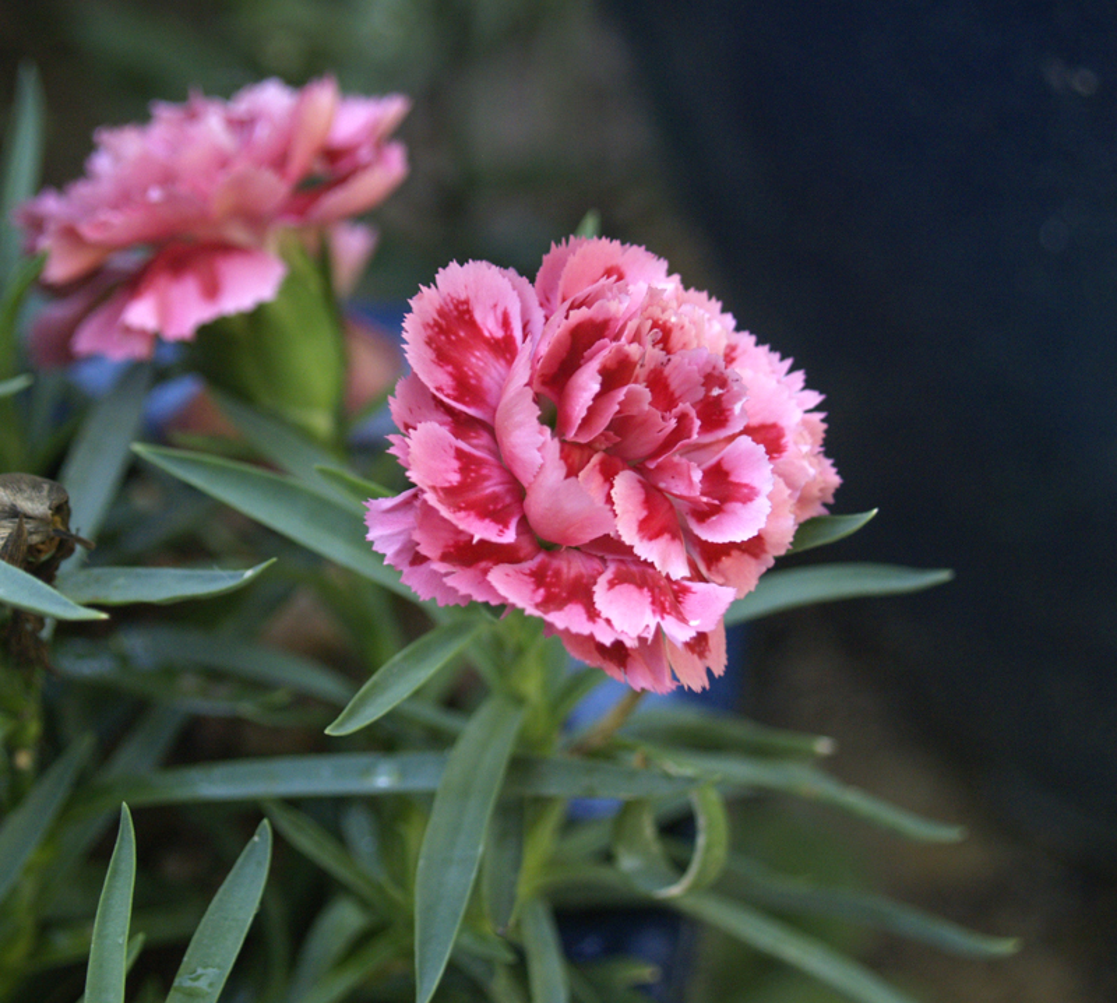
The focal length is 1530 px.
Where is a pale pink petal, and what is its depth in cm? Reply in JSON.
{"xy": [201, 288], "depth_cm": 17.8}
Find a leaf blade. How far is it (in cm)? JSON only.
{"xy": [282, 510], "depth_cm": 17.0}
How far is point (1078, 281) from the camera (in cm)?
23.6
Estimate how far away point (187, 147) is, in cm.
18.1
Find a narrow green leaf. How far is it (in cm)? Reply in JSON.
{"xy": [369, 781], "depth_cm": 17.2}
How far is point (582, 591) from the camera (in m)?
0.140
